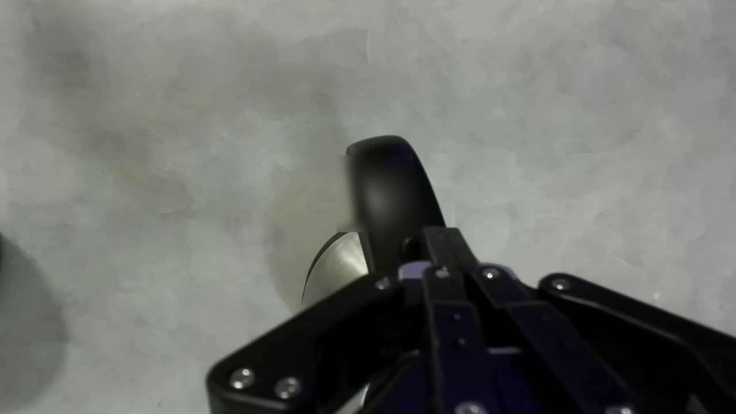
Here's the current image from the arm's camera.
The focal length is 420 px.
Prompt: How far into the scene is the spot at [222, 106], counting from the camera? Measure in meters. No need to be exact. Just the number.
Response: 0.40

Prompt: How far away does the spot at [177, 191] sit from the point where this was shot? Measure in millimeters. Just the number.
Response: 401

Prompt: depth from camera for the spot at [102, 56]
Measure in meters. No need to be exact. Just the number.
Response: 0.39

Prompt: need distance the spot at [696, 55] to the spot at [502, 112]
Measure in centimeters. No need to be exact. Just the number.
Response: 22

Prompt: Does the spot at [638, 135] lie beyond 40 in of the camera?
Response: nope

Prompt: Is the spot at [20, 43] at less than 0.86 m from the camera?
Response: yep

